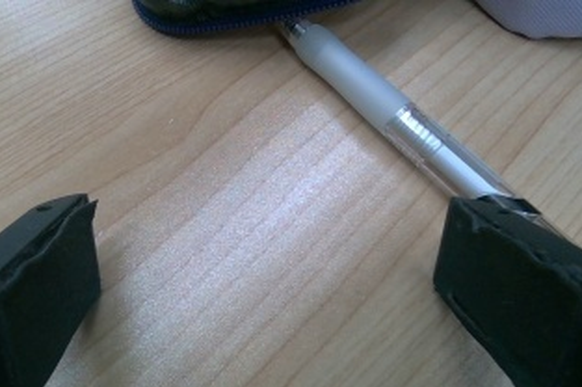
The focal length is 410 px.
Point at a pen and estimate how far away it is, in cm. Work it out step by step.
Pixel: (450, 164)
Endpoints: (401, 149), (427, 118)
Span in the image = √((427 − 401)² + (149 − 118)²) = 40 px
Real span ≈ 1.1 cm
Depth = focal length × real span / span in the image = 410 × 1.1 / 40 = 11.3 cm
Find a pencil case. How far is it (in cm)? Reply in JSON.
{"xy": [183, 19], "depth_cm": 12.6}
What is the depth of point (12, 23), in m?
0.136
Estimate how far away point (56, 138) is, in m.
0.117
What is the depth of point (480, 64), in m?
0.132
